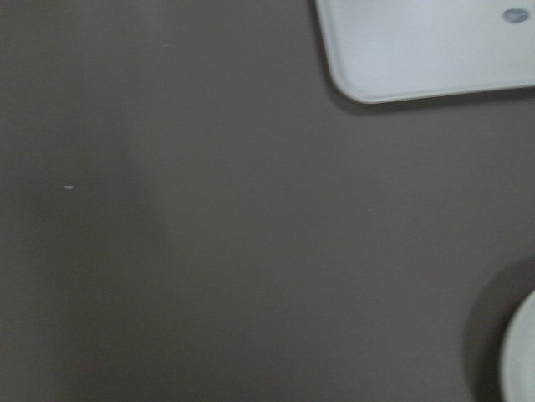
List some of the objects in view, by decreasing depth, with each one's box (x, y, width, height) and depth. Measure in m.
- white rectangular tray: [316, 0, 219, 103]; 0.372 m
- white round plate: [500, 291, 35, 111]; 0.336 m

